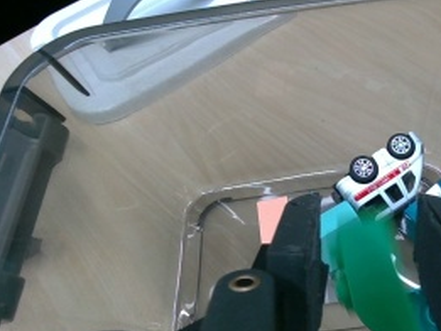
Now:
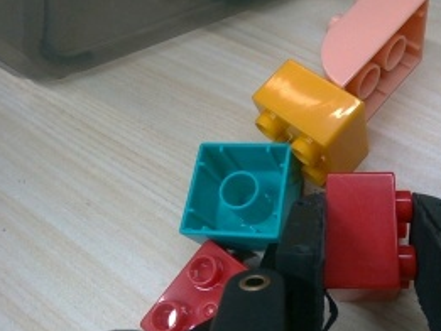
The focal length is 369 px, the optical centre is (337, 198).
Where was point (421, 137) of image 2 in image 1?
out of view
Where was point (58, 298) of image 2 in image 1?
out of view
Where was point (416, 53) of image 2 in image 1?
out of view
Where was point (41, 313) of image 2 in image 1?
out of view
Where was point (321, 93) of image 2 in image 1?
out of view
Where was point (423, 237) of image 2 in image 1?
on the gripper
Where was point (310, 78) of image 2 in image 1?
out of view
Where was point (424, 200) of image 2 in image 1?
on the gripper
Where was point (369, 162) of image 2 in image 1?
out of view
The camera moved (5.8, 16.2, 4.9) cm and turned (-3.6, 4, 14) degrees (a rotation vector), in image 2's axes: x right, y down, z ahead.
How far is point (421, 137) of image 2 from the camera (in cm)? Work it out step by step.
In image 1: out of view, so can't triangulate
Depth ≈ 14.0 cm
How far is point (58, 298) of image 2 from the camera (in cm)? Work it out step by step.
In image 1: out of view, so can't triangulate
Depth ≈ 13.4 cm
